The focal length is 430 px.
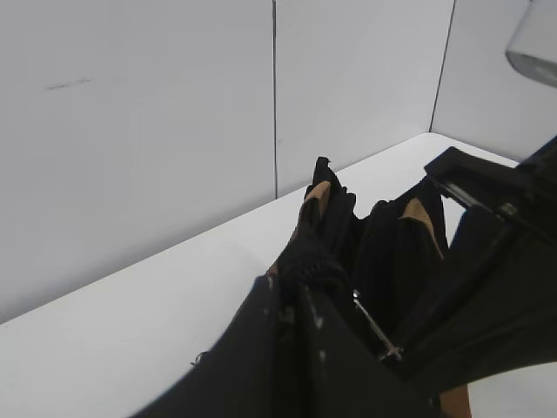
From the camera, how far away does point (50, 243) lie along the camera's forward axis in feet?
1.55

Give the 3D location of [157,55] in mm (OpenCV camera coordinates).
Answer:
(-130, -149, 460)

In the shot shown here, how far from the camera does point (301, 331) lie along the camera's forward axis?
95 mm

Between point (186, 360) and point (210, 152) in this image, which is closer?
point (186, 360)

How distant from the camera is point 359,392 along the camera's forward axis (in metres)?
0.07

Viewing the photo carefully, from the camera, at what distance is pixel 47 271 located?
1.586 feet

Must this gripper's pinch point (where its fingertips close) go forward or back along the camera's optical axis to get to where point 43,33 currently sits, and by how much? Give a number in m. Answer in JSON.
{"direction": "forward", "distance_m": 0.264}

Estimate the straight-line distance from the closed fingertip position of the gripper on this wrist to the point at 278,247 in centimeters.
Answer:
43.2

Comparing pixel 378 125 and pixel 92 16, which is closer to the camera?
pixel 92 16

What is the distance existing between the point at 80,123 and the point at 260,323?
1.352ft

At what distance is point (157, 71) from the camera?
1.534ft

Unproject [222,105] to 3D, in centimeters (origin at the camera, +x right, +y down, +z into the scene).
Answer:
(-7.1, -11.2, 54.1)

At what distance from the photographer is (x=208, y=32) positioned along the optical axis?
0.49 m

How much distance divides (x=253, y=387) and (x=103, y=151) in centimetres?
44.5

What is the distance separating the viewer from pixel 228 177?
1.963 ft

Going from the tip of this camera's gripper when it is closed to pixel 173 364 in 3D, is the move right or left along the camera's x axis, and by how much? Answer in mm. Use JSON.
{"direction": "left", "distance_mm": 102}

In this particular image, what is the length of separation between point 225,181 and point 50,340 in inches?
11.03

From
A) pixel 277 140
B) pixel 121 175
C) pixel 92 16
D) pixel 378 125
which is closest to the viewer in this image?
pixel 92 16

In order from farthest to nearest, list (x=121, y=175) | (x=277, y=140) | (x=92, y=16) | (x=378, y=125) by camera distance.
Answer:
1. (x=378, y=125)
2. (x=277, y=140)
3. (x=121, y=175)
4. (x=92, y=16)

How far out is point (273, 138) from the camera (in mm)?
625

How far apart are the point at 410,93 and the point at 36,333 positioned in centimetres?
69.6

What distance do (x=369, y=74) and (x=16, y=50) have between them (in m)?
0.51

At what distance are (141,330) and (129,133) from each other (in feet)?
0.69

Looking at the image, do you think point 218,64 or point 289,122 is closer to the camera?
point 218,64

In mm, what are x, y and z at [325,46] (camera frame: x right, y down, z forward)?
(68, -212, 615)

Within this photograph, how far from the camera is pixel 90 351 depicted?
16.63 inches

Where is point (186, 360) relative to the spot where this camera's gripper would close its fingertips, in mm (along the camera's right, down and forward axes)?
(-90, 123, 291)
